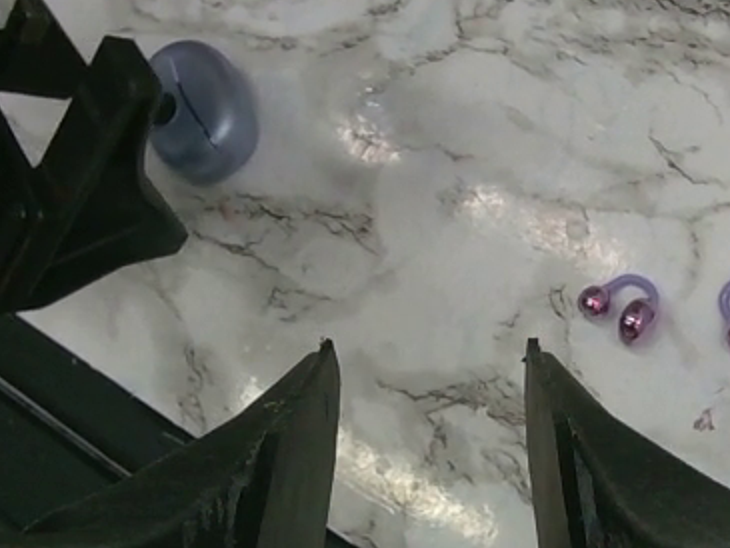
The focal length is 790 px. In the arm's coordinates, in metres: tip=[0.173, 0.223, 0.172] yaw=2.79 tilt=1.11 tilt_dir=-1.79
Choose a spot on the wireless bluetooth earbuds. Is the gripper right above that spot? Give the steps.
Wireless bluetooth earbuds: at (635, 323)
Going straight down, the gripper lands at: (553, 409)
Error right in the image ≈ 0.033 m
Error up in the image ≈ 0.029 m
Image right, in the arm's axes = (cos(yaw), sin(yaw)) = (cos(2.79), sin(2.79)) = (-0.939, 0.344)
Image up, in the arm's axes = (-sin(yaw), cos(yaw)) = (-0.344, -0.939)
Move = error right * image right + error up * image up = 0.033 * (-0.939, 0.344) + 0.029 * (-0.344, -0.939) = (-0.041, -0.016) m
Target = tip + move = (0.173, 0.223) + (-0.041, -0.016) = (0.132, 0.207) m
Length of the move = sqrt((-0.041)^2 + (-0.016)^2) = 0.044 m
Lined up (within 0.02 m)? 0.044 >= 0.02, so no
